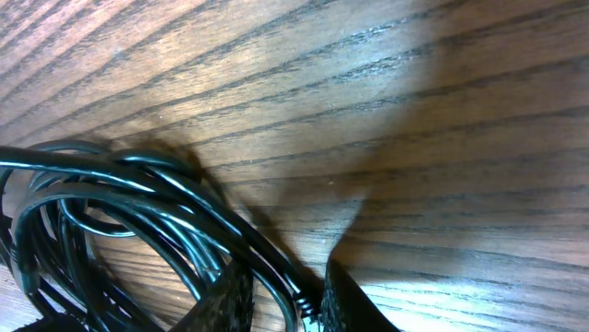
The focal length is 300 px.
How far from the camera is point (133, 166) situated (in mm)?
97

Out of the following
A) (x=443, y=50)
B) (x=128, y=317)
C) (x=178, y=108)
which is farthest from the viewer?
(x=128, y=317)

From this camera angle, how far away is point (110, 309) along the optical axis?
0.497 feet

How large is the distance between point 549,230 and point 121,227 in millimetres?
136

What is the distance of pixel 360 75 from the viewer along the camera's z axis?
0.068 meters

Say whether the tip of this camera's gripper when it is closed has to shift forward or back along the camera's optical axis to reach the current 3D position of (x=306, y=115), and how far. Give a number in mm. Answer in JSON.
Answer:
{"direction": "back", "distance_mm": 17}

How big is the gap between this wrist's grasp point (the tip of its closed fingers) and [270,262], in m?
0.008

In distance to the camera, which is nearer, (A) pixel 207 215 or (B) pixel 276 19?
(B) pixel 276 19

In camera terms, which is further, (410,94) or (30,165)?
(30,165)

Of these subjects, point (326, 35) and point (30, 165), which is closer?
point (326, 35)

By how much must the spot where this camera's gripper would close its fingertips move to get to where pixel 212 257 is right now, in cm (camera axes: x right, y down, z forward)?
(-2.6, -0.4, 0.4)

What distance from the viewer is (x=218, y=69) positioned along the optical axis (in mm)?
81

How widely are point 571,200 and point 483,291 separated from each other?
0.107 feet

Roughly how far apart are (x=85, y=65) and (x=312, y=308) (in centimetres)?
11.2

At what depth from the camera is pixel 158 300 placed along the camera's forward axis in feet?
0.491

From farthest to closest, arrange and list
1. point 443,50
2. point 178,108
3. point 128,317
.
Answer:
1. point 128,317
2. point 178,108
3. point 443,50

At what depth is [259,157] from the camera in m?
0.089

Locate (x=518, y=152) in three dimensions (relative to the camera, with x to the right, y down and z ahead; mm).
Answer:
(48, -3, 63)

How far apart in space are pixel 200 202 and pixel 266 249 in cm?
2.6

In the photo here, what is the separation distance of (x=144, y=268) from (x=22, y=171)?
7.7 centimetres

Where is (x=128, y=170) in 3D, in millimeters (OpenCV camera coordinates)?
(-51, 2, 93)

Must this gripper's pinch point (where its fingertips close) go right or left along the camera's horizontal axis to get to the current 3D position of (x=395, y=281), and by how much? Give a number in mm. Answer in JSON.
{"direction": "right", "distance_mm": 31}

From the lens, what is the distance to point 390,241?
8.4 centimetres

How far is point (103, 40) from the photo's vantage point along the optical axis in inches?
3.60

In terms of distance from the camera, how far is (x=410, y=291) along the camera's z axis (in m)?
0.089

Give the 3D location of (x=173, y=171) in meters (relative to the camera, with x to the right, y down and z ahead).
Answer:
(-0.038, 0.002, 0.095)

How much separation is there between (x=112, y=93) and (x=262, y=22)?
6.1cm
